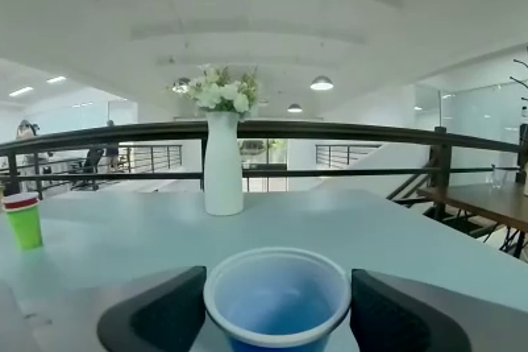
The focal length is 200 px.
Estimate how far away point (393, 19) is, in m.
3.203
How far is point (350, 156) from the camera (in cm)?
612.2
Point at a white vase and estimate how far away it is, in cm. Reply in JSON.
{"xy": [221, 166], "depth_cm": 45.9}
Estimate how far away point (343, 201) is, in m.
0.621
